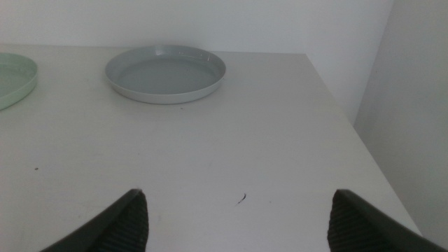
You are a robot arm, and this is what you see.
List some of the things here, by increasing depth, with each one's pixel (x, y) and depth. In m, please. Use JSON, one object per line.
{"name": "green round tray", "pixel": [18, 73], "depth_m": 0.504}
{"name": "gray round tray", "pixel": [156, 74], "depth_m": 0.522}

